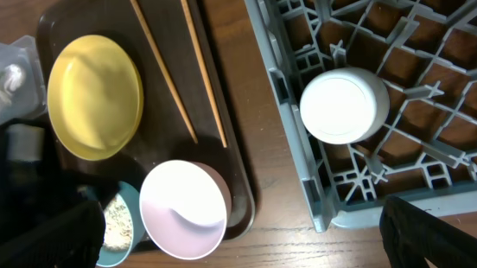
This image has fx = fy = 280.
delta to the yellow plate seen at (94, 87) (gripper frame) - left: 22 cm, down: 6 cm and forward: 34 cm
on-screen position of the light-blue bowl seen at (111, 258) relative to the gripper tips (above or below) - below
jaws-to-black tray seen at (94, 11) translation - left: 22 cm, up: 4 cm and forward: 38 cm
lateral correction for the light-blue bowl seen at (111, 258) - left: 18 cm
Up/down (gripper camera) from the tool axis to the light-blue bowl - down
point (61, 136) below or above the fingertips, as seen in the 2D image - above
